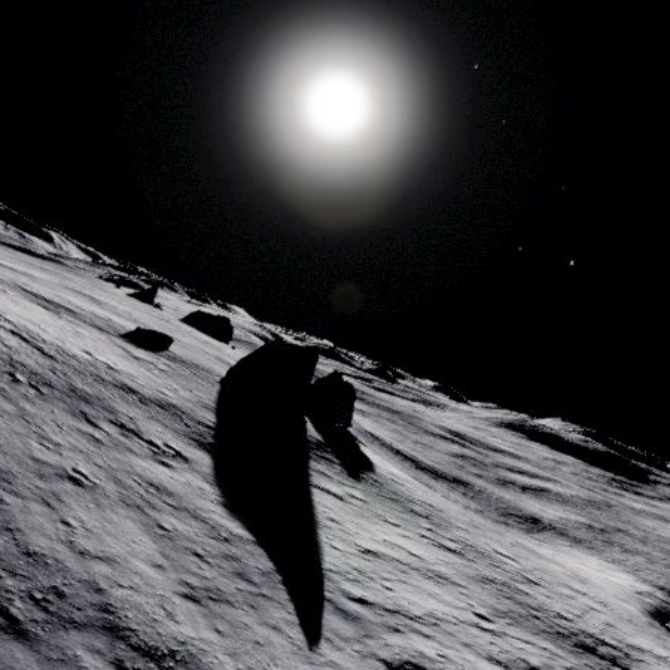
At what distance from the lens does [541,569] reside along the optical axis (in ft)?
92.6

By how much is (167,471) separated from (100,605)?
26.3 ft

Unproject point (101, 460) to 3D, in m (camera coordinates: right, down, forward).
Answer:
(-7.61, 4.22, 15.74)

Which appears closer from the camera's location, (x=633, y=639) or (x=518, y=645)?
(x=518, y=645)

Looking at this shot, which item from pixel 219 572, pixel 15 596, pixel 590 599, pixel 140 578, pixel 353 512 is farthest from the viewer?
pixel 590 599

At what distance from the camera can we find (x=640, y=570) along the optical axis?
69.6m

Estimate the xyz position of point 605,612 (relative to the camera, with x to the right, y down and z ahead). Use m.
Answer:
(14.66, 15.17, 24.78)

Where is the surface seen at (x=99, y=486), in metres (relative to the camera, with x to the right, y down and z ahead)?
(-6.92, 4.53, 14.09)

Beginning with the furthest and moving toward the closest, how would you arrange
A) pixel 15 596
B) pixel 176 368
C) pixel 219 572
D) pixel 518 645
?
pixel 176 368 → pixel 518 645 → pixel 219 572 → pixel 15 596

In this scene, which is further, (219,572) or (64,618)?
(219,572)

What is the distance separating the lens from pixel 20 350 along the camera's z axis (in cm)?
2104

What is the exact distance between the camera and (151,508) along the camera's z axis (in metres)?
14.5

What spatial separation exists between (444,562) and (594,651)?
6687 millimetres

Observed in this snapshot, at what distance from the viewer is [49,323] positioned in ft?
95.5

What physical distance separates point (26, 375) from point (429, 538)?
19768 millimetres

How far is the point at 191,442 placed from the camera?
21.9m

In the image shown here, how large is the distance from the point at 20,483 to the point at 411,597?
1289 centimetres

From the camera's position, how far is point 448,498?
68.5m

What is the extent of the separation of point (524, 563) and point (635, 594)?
3547 cm

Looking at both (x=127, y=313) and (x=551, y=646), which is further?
(x=127, y=313)

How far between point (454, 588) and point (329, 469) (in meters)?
11.8

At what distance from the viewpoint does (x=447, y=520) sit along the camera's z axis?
29.6m

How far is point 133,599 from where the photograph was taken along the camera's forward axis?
10309 mm
